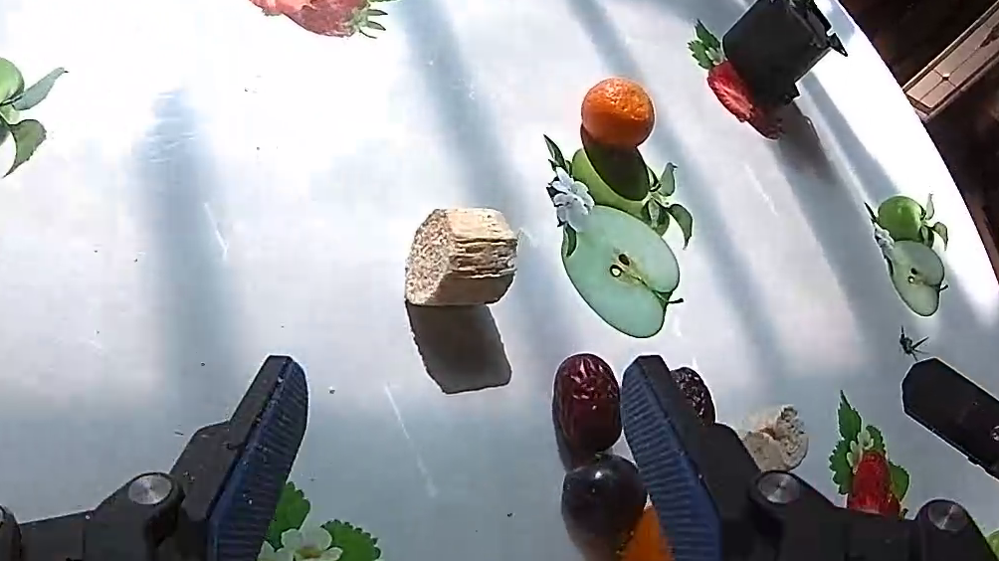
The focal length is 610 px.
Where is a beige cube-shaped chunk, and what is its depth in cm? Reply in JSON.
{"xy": [465, 250], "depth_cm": 17.3}
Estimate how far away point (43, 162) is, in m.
0.161
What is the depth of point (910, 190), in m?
0.361
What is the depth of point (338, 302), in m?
0.180
